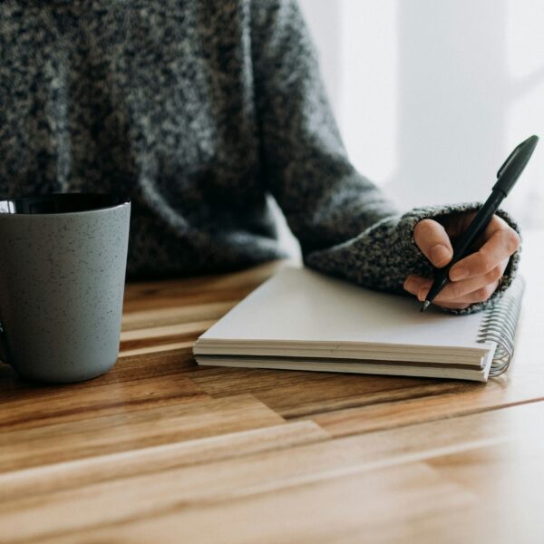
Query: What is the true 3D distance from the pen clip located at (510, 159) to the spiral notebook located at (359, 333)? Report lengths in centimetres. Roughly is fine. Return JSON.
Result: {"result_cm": 14}
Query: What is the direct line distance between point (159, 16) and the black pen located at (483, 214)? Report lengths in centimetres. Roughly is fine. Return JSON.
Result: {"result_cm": 33}
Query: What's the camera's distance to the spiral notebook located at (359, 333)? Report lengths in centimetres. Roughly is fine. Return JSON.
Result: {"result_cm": 63}
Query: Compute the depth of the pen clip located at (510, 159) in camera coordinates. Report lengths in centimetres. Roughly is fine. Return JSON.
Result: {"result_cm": 66}
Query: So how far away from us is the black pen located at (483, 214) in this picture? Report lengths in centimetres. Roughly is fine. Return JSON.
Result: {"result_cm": 66}
